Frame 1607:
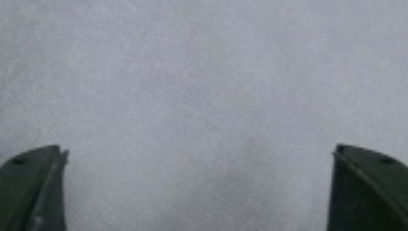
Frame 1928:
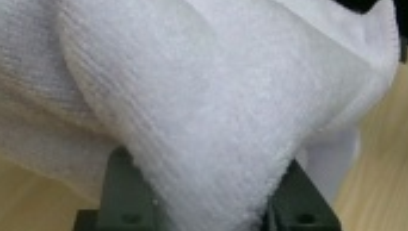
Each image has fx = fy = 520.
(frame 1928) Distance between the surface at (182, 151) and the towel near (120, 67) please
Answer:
18 mm
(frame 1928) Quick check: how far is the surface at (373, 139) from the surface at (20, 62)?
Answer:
328 mm
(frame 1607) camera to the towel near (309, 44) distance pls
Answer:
170 mm
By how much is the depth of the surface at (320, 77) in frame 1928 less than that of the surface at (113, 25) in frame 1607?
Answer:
24 mm
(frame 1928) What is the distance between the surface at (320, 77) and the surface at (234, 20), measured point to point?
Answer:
20 mm
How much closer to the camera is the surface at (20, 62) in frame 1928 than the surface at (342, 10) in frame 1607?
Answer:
90 mm
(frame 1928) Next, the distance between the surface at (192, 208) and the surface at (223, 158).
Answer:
10 mm
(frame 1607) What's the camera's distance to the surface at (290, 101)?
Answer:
149 mm
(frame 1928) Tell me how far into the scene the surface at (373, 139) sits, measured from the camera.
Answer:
383 mm
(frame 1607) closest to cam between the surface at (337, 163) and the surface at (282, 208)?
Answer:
the surface at (337, 163)
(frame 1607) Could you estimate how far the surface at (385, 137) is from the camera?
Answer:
163 mm
